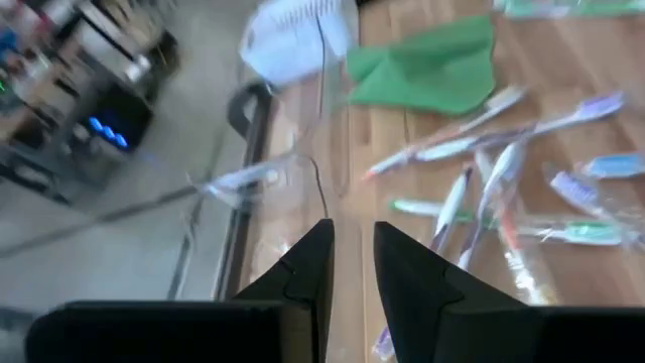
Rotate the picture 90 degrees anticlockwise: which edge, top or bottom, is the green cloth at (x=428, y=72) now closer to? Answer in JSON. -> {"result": "top"}
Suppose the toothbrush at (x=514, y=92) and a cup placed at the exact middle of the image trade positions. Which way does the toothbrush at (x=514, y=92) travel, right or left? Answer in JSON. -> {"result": "left"}
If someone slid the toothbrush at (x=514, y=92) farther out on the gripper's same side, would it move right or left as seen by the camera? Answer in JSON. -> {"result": "right"}
